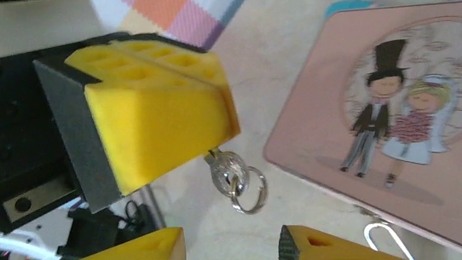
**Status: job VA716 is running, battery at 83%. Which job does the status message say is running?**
The job that is running is VA716.

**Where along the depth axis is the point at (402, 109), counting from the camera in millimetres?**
255 mm

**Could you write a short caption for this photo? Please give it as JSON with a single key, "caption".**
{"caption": "A yellow and black gripper near a small silver ring and a pink item with a cartoon couple on it"}

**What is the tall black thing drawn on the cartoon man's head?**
A top hat

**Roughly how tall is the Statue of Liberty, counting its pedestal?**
About 93 metres (305 feet)

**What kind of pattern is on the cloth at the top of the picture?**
It has a checked pattern in soft colours such as pink, orange and blue.

